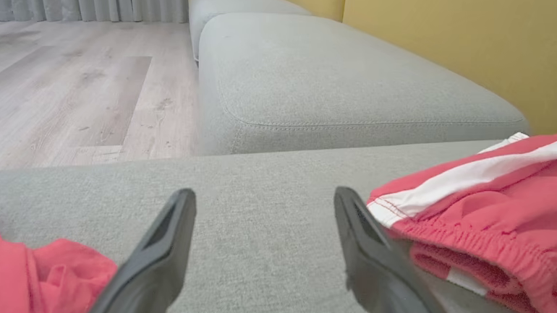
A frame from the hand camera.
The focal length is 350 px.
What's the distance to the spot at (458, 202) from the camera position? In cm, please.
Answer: Maybe 20 centimetres.
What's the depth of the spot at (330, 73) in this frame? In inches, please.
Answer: Around 25 inches.
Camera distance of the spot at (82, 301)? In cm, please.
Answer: Somewhere near 13 centimetres.
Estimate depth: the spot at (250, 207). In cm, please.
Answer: It's about 25 centimetres away.
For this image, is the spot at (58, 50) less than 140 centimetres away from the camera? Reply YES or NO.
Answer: NO
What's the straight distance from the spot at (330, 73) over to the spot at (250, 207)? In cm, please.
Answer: Somewhere around 45 centimetres.
